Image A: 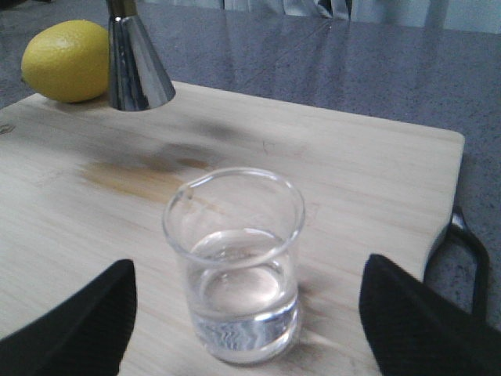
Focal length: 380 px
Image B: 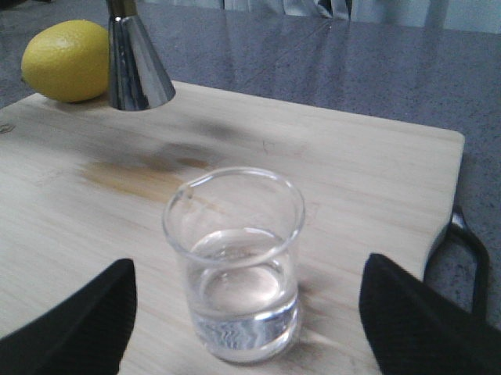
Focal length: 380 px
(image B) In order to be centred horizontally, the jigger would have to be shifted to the right.
